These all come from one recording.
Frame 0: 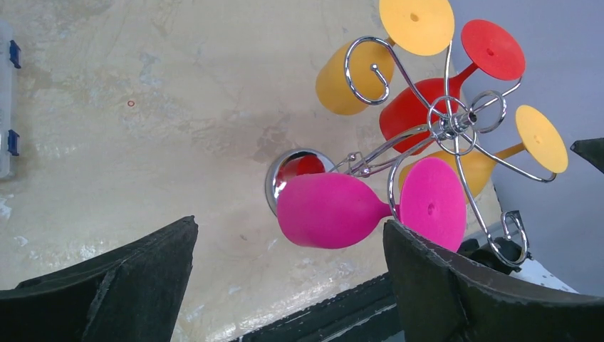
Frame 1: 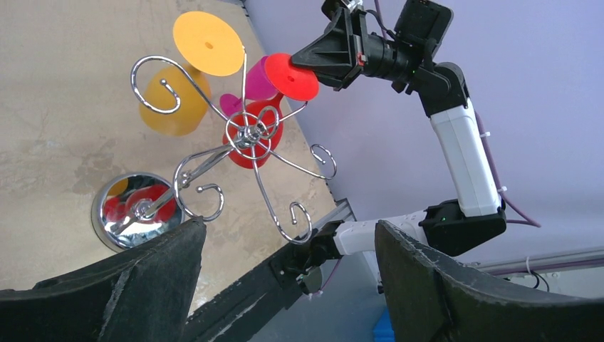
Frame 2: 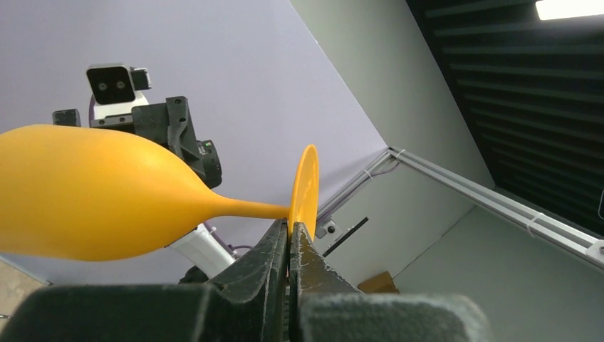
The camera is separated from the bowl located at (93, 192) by 14.8 centimetres.
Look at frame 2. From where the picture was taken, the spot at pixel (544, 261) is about 236.4 centimetres away.
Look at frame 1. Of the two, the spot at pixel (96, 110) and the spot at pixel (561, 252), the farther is the spot at pixel (561, 252).
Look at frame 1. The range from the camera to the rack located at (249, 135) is 32.0 centimetres.
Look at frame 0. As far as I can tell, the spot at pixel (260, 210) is 50.9 centimetres from the camera.
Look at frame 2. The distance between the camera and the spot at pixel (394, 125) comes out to 242.8 centimetres.
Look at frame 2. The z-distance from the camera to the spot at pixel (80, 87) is 69.1 centimetres.
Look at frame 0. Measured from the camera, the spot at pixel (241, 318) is 46.2 centimetres away.
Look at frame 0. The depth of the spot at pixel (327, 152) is 59.1 centimetres.
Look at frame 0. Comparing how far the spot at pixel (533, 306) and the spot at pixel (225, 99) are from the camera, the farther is the spot at pixel (225, 99).
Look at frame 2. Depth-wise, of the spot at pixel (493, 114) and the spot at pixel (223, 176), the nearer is the spot at pixel (223, 176).
